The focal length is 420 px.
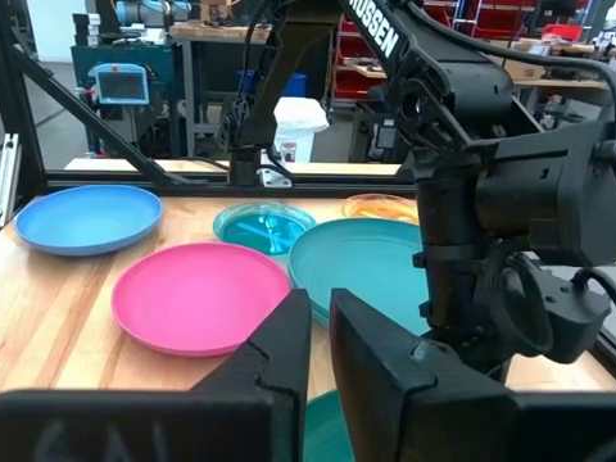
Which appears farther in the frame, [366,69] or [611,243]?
[366,69]

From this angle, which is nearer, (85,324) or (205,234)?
(85,324)

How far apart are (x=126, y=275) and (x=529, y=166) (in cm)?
39.9

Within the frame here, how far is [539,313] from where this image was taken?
0.880ft

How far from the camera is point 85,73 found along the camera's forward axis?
234.6cm

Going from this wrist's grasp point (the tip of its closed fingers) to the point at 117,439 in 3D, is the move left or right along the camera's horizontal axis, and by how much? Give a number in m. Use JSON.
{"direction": "left", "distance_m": 0.019}

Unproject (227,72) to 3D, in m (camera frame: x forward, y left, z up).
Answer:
(2.661, 0.521, 1.021)

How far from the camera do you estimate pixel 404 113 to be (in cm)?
30.0

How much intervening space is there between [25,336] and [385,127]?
271.9 cm

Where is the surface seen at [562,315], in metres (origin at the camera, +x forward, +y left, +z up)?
(0.270, -0.157, -0.052)

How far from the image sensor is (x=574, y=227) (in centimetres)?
22.2

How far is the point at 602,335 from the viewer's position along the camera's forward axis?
1.500ft

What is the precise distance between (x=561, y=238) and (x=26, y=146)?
2.334ft

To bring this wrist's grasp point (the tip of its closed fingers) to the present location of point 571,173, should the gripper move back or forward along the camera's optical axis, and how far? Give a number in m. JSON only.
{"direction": "forward", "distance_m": 0.116}

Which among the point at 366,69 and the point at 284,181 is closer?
the point at 284,181

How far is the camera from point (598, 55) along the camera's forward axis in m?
3.107

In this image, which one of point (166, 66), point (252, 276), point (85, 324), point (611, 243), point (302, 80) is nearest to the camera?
point (611, 243)

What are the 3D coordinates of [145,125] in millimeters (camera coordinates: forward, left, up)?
(2739, 1097, 713)

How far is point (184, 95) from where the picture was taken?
268.8cm

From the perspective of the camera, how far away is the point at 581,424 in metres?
0.037

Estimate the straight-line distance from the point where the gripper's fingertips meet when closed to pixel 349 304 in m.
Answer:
0.016

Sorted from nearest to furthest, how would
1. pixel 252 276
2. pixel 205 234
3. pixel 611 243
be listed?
pixel 611 243 < pixel 252 276 < pixel 205 234

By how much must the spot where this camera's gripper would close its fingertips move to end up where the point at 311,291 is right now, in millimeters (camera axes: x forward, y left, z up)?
(372, 0, -51)

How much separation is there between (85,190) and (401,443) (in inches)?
26.74

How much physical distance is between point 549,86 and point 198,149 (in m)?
2.504

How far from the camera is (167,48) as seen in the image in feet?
7.782

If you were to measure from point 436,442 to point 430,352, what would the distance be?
0.86 inches
